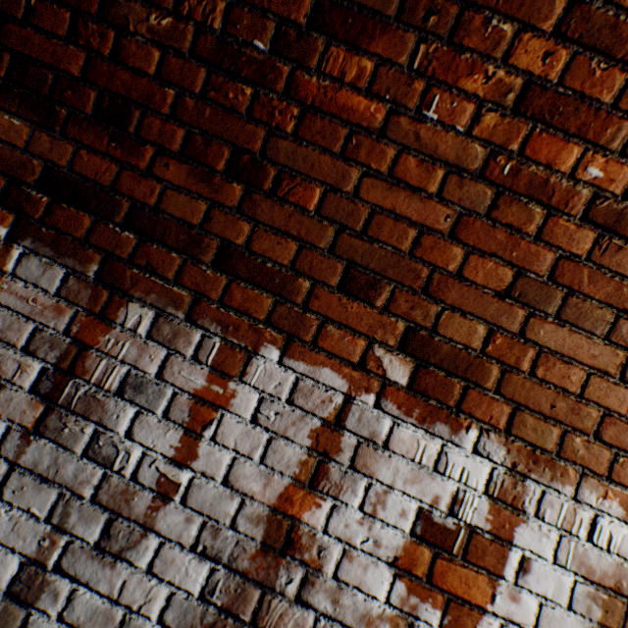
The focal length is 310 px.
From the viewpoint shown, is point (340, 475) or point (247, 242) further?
point (247, 242)

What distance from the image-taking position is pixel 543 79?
846 mm

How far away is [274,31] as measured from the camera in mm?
916

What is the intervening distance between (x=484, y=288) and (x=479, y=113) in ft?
1.63

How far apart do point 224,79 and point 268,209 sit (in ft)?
1.34

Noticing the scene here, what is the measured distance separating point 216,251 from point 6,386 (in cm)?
72

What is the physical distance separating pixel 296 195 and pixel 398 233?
13.2 inches

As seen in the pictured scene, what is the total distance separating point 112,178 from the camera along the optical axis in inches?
39.3

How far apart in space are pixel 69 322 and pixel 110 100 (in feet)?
2.33

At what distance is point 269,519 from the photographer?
0.88 meters

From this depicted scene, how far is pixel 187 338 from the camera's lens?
3.13 ft

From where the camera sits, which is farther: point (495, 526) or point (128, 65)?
point (128, 65)

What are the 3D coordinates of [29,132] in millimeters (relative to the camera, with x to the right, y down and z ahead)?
(-914, -583, 1011)

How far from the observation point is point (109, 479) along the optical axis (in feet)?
2.91

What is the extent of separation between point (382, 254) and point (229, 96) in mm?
674

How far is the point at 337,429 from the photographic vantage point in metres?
0.93

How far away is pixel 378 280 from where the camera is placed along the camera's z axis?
3.15 ft

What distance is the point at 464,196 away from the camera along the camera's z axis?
0.93 meters

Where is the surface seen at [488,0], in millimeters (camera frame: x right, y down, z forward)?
(455, -819, 820)

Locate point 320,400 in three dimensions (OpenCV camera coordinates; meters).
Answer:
(0.02, 0.26, 0.93)
